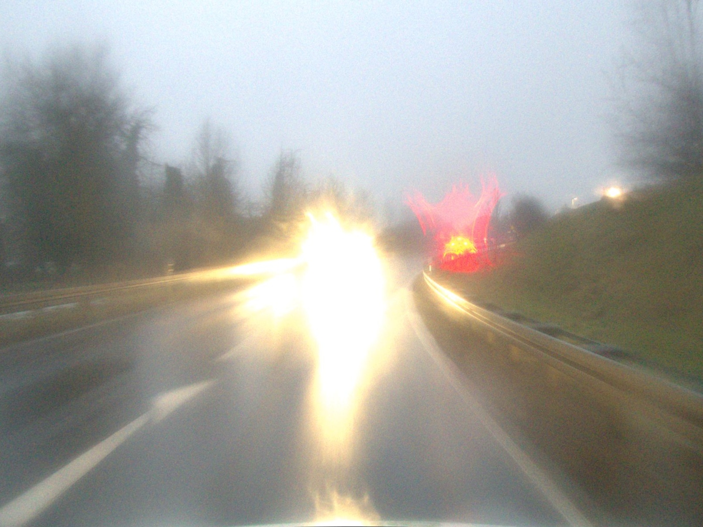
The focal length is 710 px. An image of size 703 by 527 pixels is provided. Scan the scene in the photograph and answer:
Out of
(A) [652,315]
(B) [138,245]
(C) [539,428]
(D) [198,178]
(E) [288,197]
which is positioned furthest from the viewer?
(B) [138,245]

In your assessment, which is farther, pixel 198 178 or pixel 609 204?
pixel 198 178

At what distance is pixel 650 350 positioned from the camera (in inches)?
467

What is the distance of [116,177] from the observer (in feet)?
77.9

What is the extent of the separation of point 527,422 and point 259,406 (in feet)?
8.98

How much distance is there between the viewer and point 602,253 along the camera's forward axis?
67.2 feet

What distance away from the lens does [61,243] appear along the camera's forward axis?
40995 millimetres

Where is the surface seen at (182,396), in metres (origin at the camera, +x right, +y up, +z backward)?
(-1.83, -1.38, -7.71)

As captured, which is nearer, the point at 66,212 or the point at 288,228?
the point at 66,212

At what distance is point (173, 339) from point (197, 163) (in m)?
17.1

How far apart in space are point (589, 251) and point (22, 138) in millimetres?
31794

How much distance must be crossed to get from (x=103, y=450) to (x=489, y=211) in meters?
59.5

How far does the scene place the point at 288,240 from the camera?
5306 cm

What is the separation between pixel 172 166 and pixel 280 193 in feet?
70.3

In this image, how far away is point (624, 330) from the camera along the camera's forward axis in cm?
1350

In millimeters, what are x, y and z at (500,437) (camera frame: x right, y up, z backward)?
(1328, -1475, -6324)

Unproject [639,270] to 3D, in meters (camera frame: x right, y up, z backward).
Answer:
(6.66, -0.16, -16.40)

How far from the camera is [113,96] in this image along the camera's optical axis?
2333cm

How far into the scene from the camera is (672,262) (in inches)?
598

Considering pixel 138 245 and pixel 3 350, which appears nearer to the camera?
pixel 3 350

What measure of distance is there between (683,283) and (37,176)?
3584 cm

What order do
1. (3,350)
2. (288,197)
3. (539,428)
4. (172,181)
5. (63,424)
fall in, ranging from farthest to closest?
1. (172,181)
2. (288,197)
3. (3,350)
4. (539,428)
5. (63,424)

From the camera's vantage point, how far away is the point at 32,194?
3963 centimetres
